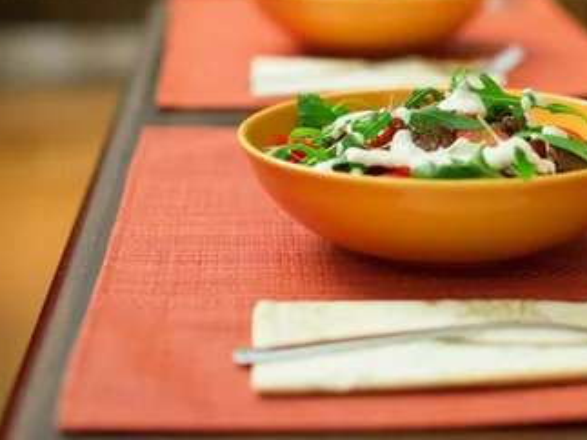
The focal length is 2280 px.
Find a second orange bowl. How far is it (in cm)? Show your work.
Pixel: (369, 11)
Edges: (253, 2), (477, 11)
Size in pixels = sqrt((477 - 253)**2 + (11 - 2)**2) = 224 px
Physical size ~ 15.3 cm
Distance from the camera = focal length * physical size / size in pixels = 2280 * 15.3 / 224 = 155.7 cm
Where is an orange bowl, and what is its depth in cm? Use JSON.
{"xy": [449, 202], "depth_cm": 99.5}
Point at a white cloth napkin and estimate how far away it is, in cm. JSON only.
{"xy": [451, 357], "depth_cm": 92.9}
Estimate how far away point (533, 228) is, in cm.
101.6
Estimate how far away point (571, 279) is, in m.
1.043
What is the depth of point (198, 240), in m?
1.093
